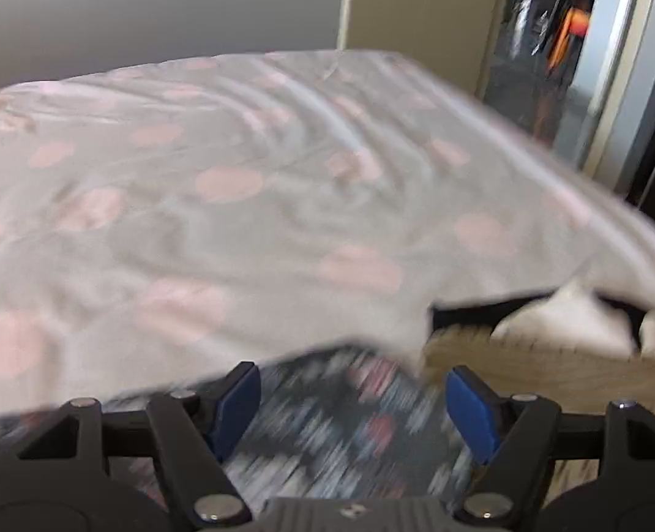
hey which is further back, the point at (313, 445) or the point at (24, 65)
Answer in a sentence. The point at (24, 65) is the more distant one.
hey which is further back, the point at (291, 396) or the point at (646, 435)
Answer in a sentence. The point at (291, 396) is the more distant one.
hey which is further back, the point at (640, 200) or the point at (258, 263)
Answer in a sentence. The point at (640, 200) is the more distant one.
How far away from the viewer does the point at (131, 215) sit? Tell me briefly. 42.3 cm, roughly.
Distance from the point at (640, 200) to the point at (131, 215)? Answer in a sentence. It's about 155.5 cm.
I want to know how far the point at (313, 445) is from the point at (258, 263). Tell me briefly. 18.5 cm
